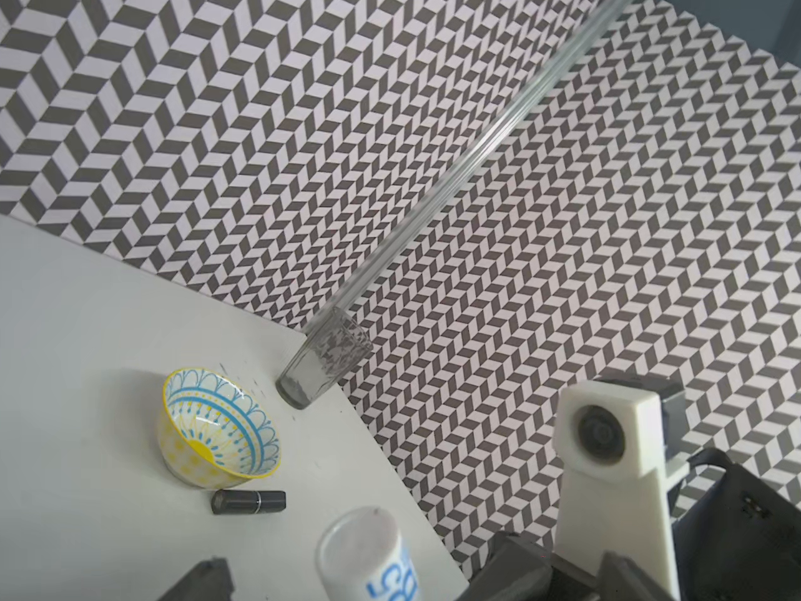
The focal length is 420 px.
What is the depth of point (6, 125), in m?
0.403
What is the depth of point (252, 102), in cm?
53.6
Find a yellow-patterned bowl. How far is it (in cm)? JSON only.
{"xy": [217, 435], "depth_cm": 42.3}
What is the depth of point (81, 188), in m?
0.475
